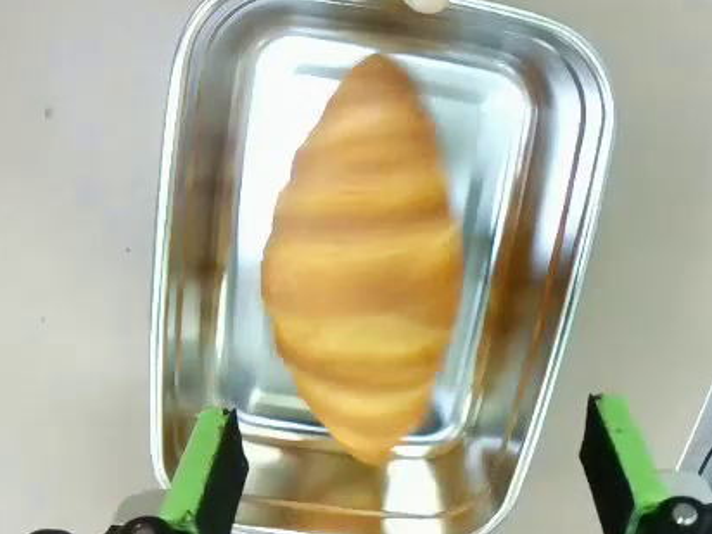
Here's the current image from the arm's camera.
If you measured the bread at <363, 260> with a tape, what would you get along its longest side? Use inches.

4.7 inches

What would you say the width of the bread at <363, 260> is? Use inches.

2.5 inches

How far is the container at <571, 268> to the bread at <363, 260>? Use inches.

2.5 inches

